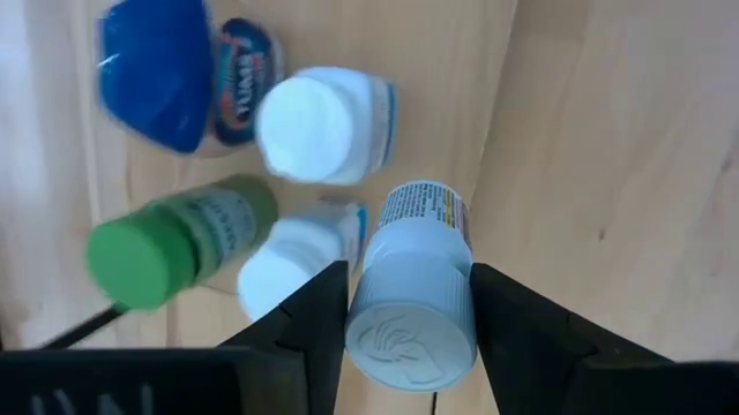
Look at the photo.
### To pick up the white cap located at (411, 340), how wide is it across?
Something like 2.9cm.

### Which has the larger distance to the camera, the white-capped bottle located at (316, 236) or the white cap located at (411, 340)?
Farther: the white-capped bottle

